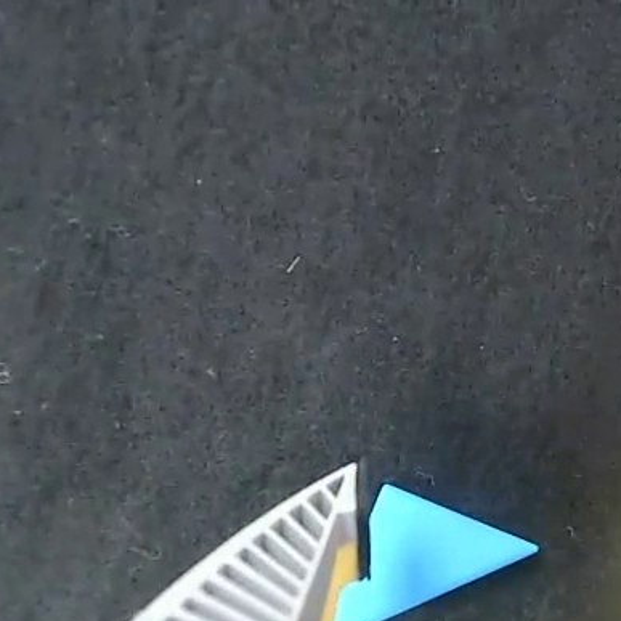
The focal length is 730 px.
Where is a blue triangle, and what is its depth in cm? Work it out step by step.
Position in the image: (430, 549)
Opposite edges: (386, 485), (436, 596)
Apparent size = √((436 − 386)² + (596 − 485)²) = 122 px
Physical size ≈ 2.5 cm
Distance = focal length × physical size ÷ apparent size = 730 × 2.5 ÷ 122 = 15.0 cm
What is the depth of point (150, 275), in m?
0.155
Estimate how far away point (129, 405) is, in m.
0.152
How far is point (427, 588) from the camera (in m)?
0.149
